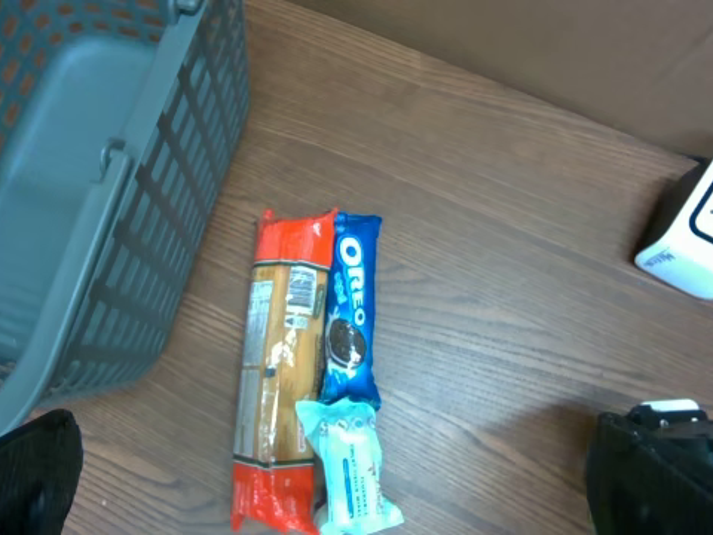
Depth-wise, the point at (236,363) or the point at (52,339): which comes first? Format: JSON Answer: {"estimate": "point at (52,339)"}
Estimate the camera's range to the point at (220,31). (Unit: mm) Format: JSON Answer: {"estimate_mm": 331}
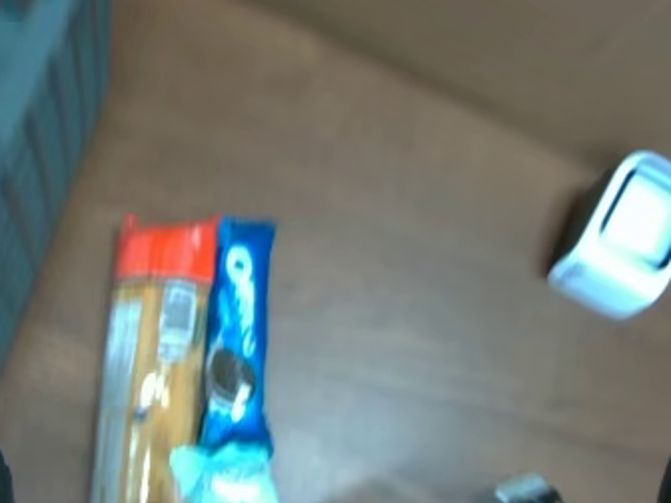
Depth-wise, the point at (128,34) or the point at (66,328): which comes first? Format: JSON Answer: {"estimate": "point at (66,328)"}
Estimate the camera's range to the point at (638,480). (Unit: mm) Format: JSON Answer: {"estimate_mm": 584}
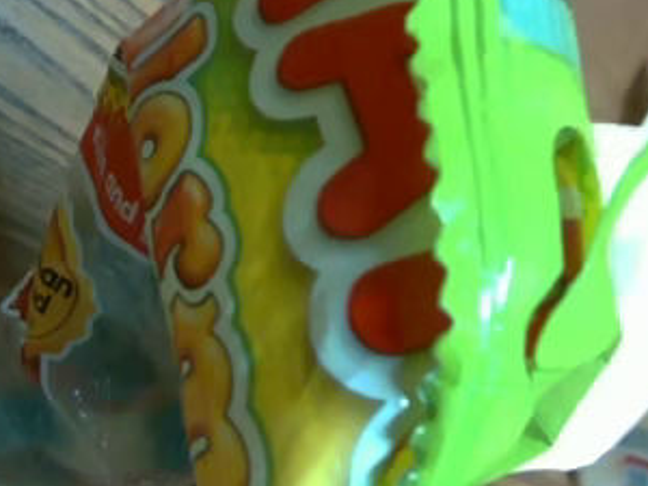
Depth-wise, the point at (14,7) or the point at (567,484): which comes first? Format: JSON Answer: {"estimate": "point at (14,7)"}
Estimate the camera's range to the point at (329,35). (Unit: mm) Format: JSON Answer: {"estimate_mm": 58}
